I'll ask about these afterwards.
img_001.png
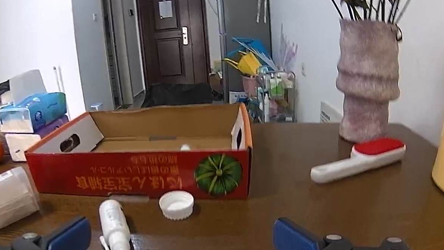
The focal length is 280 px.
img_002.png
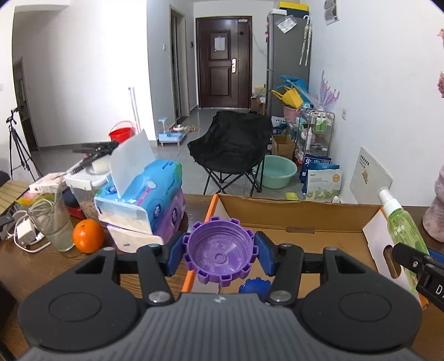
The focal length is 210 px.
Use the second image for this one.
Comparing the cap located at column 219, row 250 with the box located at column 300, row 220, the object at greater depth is the box.
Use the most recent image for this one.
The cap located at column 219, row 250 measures 1.8 in across.
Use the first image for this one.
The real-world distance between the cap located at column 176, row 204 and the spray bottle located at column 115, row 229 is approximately 3.3 in.
